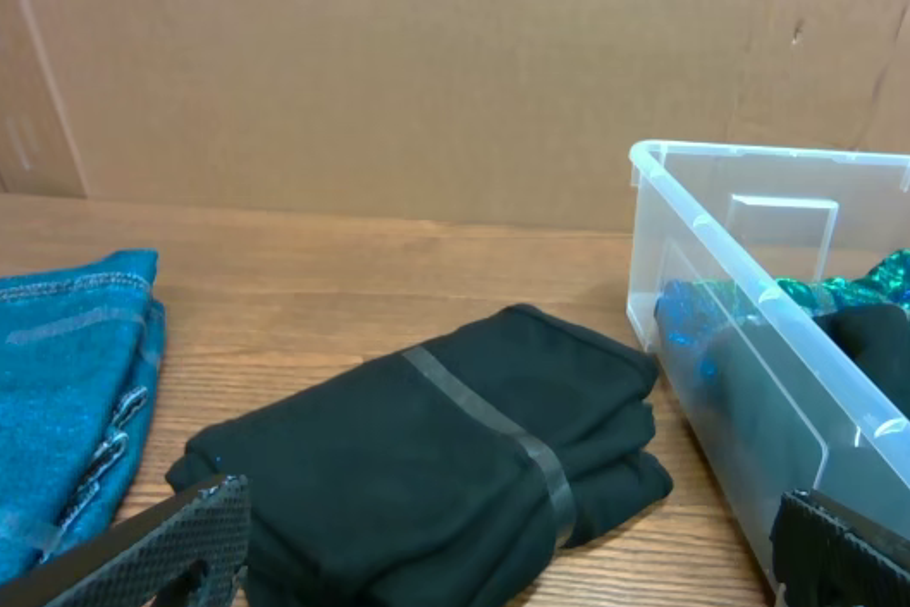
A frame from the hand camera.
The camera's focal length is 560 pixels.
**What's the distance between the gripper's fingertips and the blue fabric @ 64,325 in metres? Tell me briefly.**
I estimate 0.353 m.

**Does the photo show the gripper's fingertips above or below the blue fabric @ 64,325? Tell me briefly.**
In the photo, the gripper's fingertips are below the blue fabric @ 64,325.

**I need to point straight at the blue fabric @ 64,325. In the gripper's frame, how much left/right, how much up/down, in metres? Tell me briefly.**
It's 0.266 m left and 0.079 m down.

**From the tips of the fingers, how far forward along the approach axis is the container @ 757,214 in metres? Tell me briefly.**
Close to 0.370 m.

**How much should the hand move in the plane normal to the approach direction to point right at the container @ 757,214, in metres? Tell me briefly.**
The gripper should go 0.196 m right and 0.056 m down.

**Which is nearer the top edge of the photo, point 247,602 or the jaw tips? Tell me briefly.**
The jaw tips are nearer the top of the photo than point 247,602.

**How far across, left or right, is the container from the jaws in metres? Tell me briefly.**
My estimate is 0.196 m right.

